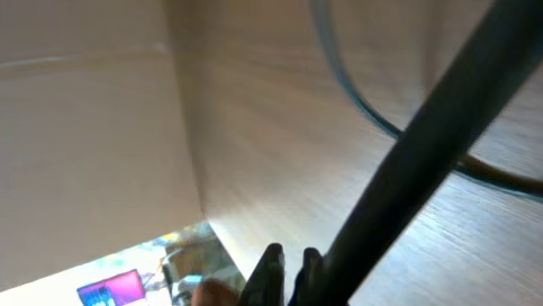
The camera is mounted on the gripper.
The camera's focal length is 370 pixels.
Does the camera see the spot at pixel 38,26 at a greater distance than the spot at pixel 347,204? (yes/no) yes
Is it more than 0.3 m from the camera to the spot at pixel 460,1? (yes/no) no
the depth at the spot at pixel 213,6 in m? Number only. 0.432
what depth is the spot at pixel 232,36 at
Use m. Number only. 0.399
